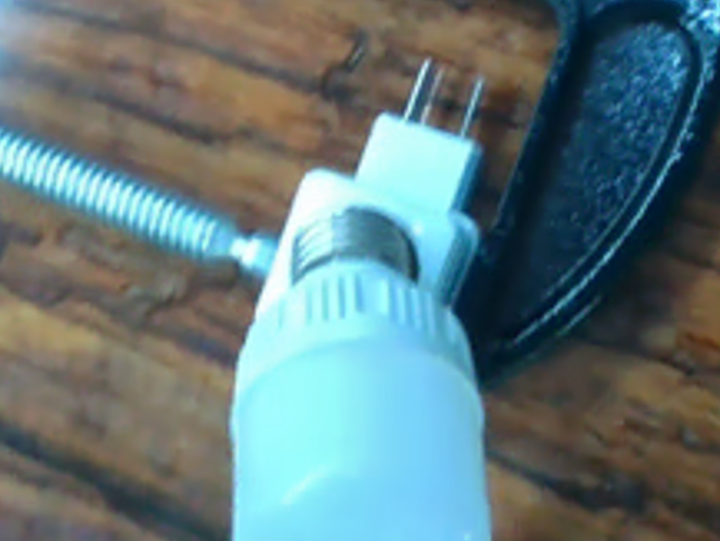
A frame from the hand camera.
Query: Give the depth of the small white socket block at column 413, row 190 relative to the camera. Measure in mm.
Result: 363 millimeters
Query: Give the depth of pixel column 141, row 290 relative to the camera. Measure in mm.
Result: 395 millimeters
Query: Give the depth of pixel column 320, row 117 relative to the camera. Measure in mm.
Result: 387 millimeters
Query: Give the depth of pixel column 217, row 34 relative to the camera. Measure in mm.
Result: 394 millimeters
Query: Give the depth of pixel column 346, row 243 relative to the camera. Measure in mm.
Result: 319 millimeters
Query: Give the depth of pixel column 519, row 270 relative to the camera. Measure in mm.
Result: 358 millimeters
